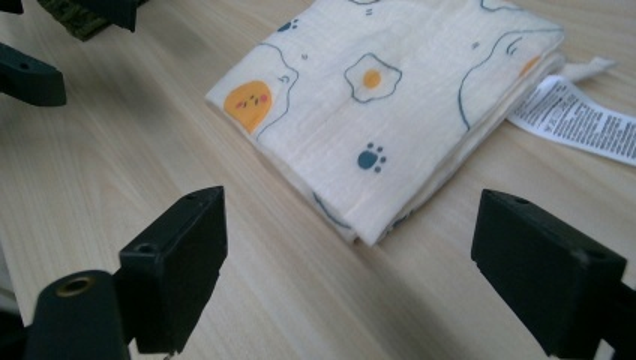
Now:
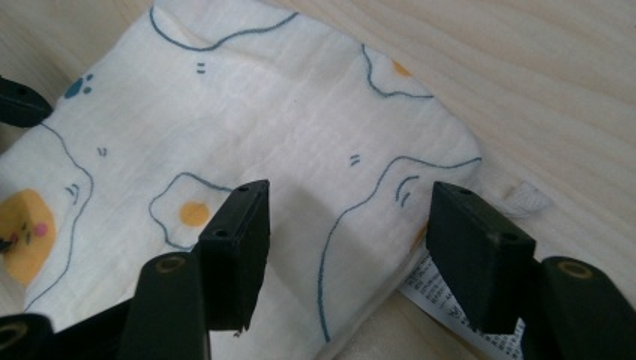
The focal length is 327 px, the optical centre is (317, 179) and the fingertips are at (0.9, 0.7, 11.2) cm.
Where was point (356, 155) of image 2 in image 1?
[476, 42]
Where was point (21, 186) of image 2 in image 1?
[250, 79]
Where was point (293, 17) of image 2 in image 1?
out of view
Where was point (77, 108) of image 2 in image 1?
[289, 35]
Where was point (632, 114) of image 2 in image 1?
out of view
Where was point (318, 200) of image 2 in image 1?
[452, 70]
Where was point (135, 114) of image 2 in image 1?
[327, 37]
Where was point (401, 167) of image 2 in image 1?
[508, 37]
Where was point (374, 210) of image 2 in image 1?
[491, 62]
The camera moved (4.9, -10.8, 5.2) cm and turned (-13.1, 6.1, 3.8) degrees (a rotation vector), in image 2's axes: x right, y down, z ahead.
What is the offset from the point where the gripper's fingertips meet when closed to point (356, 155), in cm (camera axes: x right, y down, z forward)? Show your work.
Same point in image 1: (476, 42)
Lens distortion: small
Without the rotation = (476, 42) rotated by (13.1, -6.1, -3.8) degrees = (440, -58)
Shift in y = -58 - 155 = -213 px
Pixels from centre = -58 - 179 = -237 px
Depth = (focal length · move down - pixels from centre · move ahead) / shift = (327 · (-10.8) - (-237) · 5.2) / (-213) = (-3531.6 - (-1232.4)) / (-213) = -2299.2 / (-213) = 10.8 cm
Right of the camera = (x - centre x) · depth / focal length = (356 - 317) · 10.8 / 327 = 1.3 cm
Down from the camera = (y - centre y) · depth / focal length = (155 - 179) · 10.8 / 327 = -0.8 cm
Offset = (right, down, depth) - fingertips = (1.3, -0.8, 10.8) - (0.9, 0.7, 11.2) = (0.4, -1.5, -0.4) cm
Is that point where the fingertips would close? maybe
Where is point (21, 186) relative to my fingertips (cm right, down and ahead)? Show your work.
Same point in image 1: (250, 79)
Lens distortion: small
Without the rotation = (250, 79) rotated by (13.1, -6.1, -3.8) degrees = (193, -9)
Shift in y = -9 - 186 = -195 px
Pixels from centre = -9 - 179 = -188 px
Depth = (focal length · move down - pixels from centre · move ahead) / shift = (327 · (-10.8) - (-188) · 5.2) / (-195) = (-3531.6 - (-977.6)) / (-195) = -2554 / (-195) = 13.1 cm
Right of the camera = (x - centre x) · depth / focal length = (21 - 317) · 13.1 / 327 = -11.9 cm
Down from the camera = (y - centre y) · depth / focal length = (186 - 179) · 13.1 / 327 = 0.3 cm
Offset = (right, down, depth) - fingertips = (-11.9, 0.3, 13.1) - (0.9, 0.7, 11.2) = (-12.8, -0.4, 1.9) cm
Is that point where the fingertips would close? no
